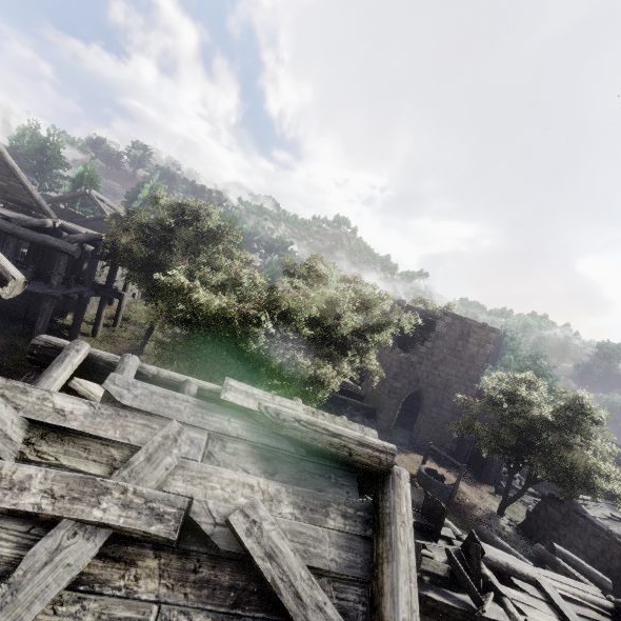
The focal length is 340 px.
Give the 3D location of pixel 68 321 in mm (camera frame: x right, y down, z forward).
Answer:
(-14974, 729, 20627)

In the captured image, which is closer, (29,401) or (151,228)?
(29,401)

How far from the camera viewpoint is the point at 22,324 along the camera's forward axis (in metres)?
16.0

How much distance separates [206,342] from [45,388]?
737 centimetres

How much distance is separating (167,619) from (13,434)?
2.13 metres

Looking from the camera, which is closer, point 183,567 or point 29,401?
point 183,567

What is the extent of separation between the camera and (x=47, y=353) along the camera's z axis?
175 inches

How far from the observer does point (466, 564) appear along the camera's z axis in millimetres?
7926

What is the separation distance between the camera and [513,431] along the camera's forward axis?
16.2m

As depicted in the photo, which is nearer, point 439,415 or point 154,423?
point 154,423

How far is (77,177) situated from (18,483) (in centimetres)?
4238

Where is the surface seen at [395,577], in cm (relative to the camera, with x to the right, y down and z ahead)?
(85, 268, 331)

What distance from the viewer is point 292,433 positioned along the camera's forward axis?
427 cm

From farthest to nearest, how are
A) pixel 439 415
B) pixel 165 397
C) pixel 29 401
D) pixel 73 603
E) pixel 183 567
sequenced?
pixel 439 415 > pixel 165 397 > pixel 29 401 > pixel 183 567 > pixel 73 603

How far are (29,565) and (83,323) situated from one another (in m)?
22.8

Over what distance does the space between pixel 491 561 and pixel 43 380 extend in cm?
1110

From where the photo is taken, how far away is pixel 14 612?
220 cm

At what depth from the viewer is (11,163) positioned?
17.7 metres

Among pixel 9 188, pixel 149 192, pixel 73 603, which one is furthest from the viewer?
pixel 149 192

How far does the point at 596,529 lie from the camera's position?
14.0 m

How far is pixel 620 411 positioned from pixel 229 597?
97671 millimetres

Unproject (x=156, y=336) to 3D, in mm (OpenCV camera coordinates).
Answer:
(-10240, 1760, 22156)

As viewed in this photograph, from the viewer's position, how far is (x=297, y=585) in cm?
299
